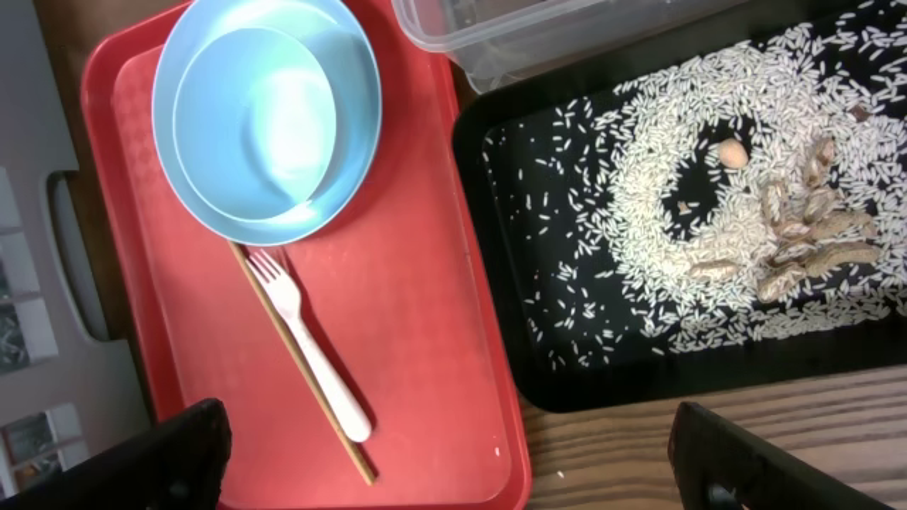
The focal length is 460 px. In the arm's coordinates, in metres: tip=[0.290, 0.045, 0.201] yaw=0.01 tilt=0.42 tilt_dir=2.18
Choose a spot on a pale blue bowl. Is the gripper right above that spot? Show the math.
Pale blue bowl: at (316, 21)
Going straight down, the gripper lands at: (530, 281)
Gap right in the image ≈ -0.141 m
Gap up in the image ≈ 0.171 m
Image right, in the arm's axes = (cos(yaw), sin(yaw)) = (cos(0.01), sin(0.01)) = (1.000, 0.010)
Image up, in the arm's axes = (-sin(yaw), cos(yaw)) = (-0.010, 1.000)
Move = gap right × image right + gap up × image up = -0.141 × (1.000, 0.010) + 0.171 × (-0.010, 1.000) = (-0.143, 0.170) m
Goal = tip + move = (0.290, 0.045) + (-0.143, 0.170) = (0.147, 0.215) m
Length of the move = √((-0.143)² + 0.170²) = 0.222 m
Lined up (within 0.02 m)? 0.222 ≥ 0.02, so no
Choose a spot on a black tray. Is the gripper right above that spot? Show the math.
Black tray: at (646, 377)
Going straight down, the gripper lands at: (530, 281)
Gap right in the image ≈ 0.071 m
Gap up in the image ≈ -0.053 m
Image right, in the arm's axes = (cos(yaw), sin(yaw)) = (cos(0.01), sin(0.01)) = (1.000, 0.010)
Image up, in the arm's axes = (-sin(yaw), cos(yaw)) = (-0.010, 1.000)
Move = gap right × image right + gap up × image up = 0.071 × (1.000, 0.010) + (-0.053) × (-0.010, 1.000) = (0.072, -0.052) m
Goal = tip + move = (0.290, 0.045) + (0.072, -0.052) = (0.362, -0.007) m
Length of the move = √(0.072² + (-0.052)²) = 0.089 m
Lined up (within 0.02 m)? 0.089 ≥ 0.02, so no
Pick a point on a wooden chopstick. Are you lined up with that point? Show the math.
Wooden chopstick: at (347, 444)
Going straight down, the gripper lands at: (530, 281)
Gap right in the image ≈ -0.131 m
Gap up in the image ≈ -0.128 m
Image right, in the arm's axes = (cos(yaw), sin(yaw)) = (cos(0.01), sin(0.01)) = (1.000, 0.010)
Image up, in the arm's axes = (-sin(yaw), cos(yaw)) = (-0.010, 1.000)
Move = gap right × image right + gap up × image up = -0.131 × (1.000, 0.010) + (-0.128) × (-0.010, 1.000) = (-0.130, -0.129) m
Goal = tip + move = (0.290, 0.045) + (-0.130, -0.129) = (0.160, -0.084) m
Length of the move = √((-0.130)² + (-0.129)²) = 0.183 m
Lined up (within 0.02 m)? 0.183 ≥ 0.02, so no
